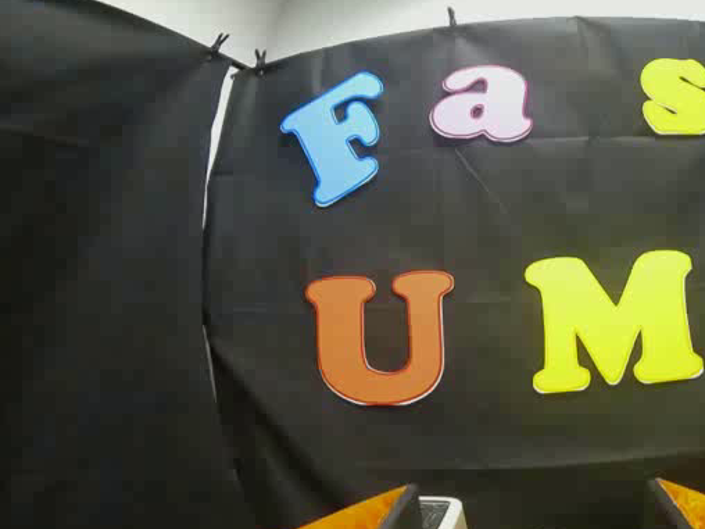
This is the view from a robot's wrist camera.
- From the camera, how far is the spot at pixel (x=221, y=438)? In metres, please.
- About 0.915 metres.
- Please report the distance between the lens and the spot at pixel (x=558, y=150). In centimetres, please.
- About 80.0 centimetres.
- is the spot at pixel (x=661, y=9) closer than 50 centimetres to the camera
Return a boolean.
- False
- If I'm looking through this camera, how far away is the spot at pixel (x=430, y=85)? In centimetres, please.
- About 94.2 centimetres.
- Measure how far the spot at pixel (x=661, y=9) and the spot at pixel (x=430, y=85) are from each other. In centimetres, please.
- About 71.8 centimetres.
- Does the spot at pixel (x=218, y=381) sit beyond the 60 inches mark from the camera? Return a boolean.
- False
